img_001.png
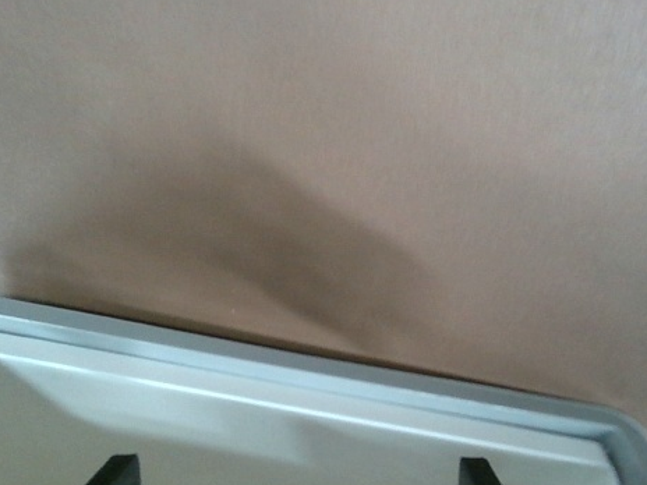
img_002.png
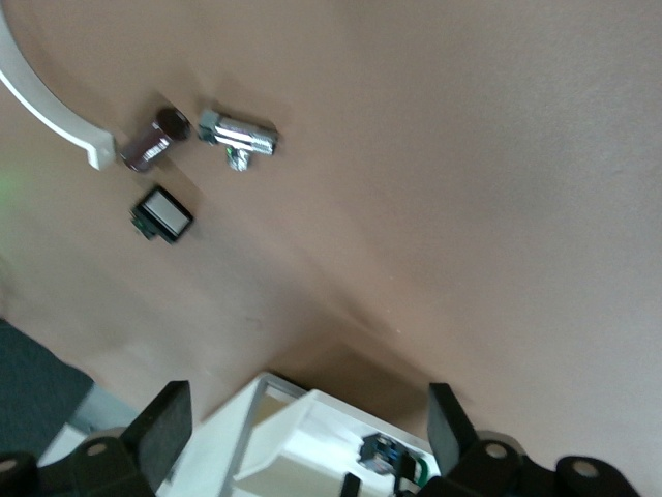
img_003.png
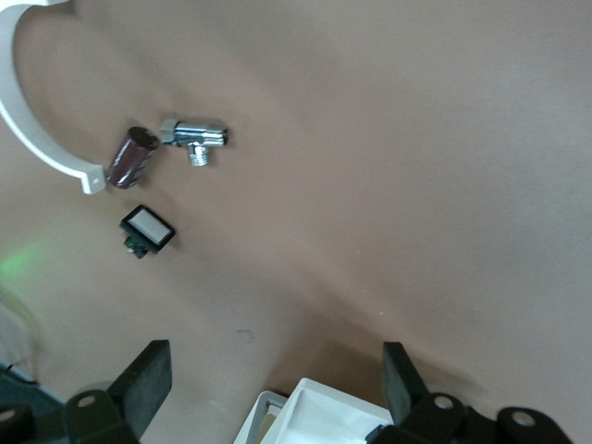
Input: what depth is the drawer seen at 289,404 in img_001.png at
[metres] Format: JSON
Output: {"estimate_m": 0.192}
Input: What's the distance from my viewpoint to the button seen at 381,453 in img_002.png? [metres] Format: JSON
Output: {"estimate_m": 0.436}
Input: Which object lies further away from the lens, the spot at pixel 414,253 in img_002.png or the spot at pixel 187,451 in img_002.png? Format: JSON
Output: {"estimate": "spot at pixel 187,451 in img_002.png"}
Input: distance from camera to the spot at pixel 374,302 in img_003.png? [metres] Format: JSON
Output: {"estimate_m": 0.394}
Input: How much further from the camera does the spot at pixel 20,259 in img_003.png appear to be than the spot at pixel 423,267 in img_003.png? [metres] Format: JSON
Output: {"estimate_m": 0.144}
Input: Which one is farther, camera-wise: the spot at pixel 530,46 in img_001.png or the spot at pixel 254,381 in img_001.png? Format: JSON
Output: {"estimate": "spot at pixel 254,381 in img_001.png"}
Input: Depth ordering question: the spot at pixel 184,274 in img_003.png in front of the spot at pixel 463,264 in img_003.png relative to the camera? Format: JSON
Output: {"estimate": false}
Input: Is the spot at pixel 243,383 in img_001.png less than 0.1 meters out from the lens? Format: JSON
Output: {"estimate": false}
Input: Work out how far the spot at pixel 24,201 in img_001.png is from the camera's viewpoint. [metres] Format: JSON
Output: {"estimate_m": 0.201}
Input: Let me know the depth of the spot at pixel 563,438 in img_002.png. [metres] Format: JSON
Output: {"estimate_m": 0.524}
